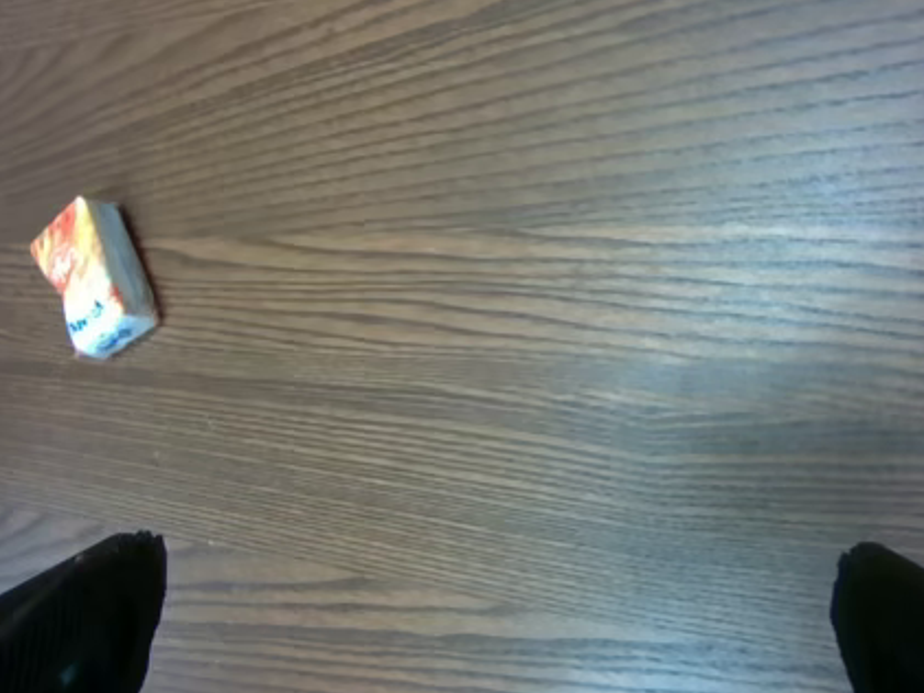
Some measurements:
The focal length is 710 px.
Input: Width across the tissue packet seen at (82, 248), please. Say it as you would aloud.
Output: two inches
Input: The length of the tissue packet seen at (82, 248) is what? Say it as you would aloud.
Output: three inches
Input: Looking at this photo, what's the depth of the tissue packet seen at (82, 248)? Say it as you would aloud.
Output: fifteen inches
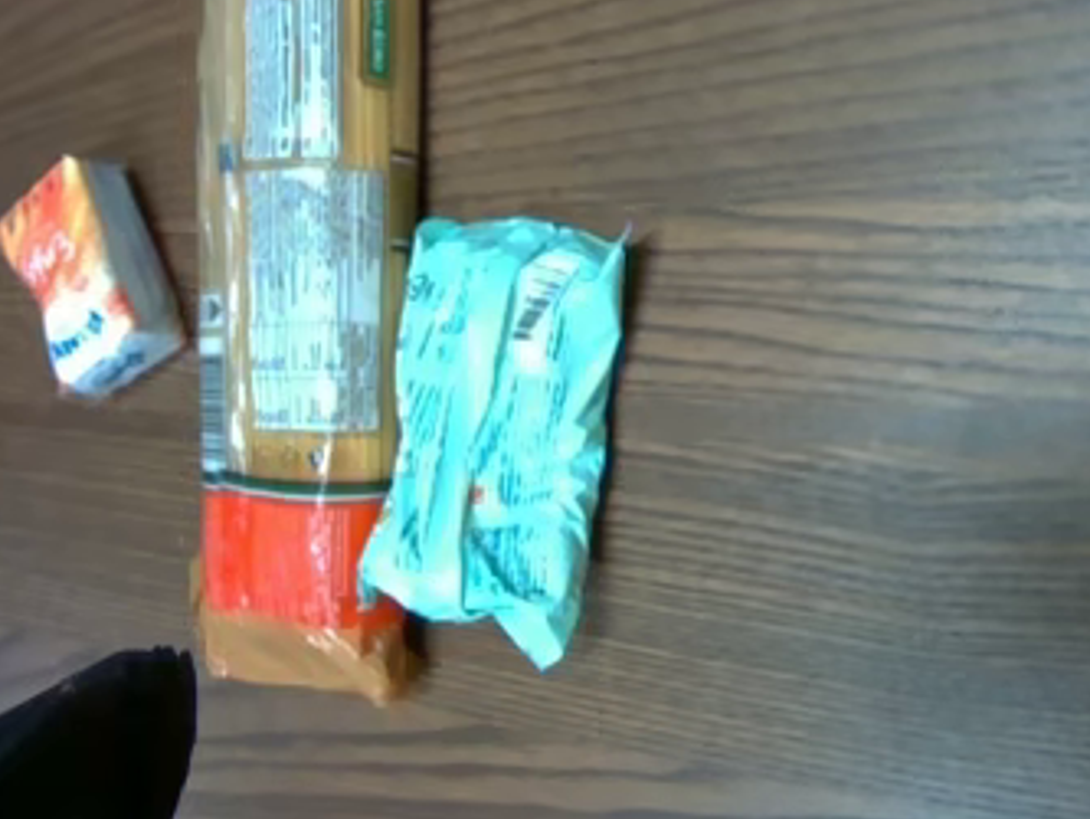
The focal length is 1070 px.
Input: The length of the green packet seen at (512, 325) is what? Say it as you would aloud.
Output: five inches
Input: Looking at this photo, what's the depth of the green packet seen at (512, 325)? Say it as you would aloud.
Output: twelve inches
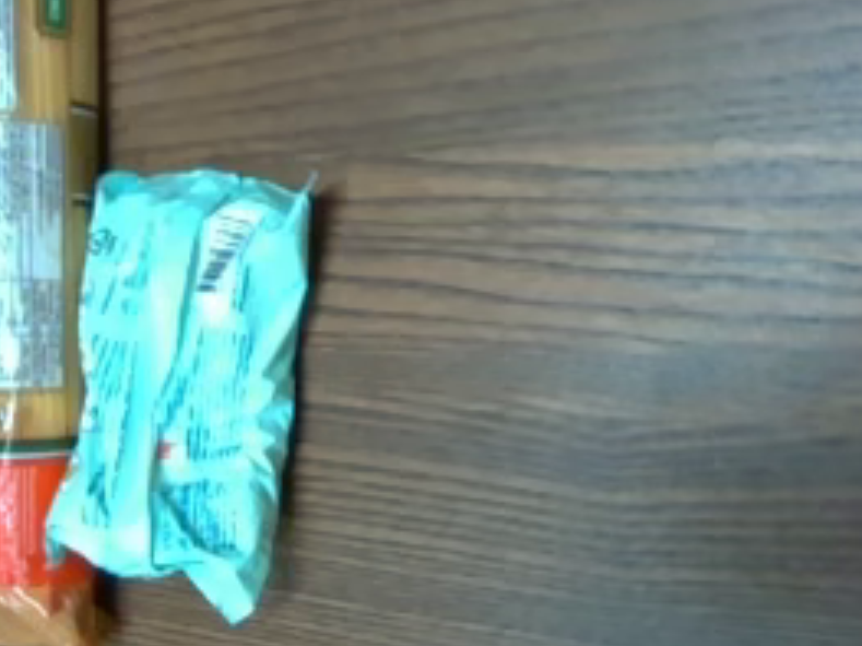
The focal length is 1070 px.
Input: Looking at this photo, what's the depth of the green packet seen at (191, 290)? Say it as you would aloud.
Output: twelve inches
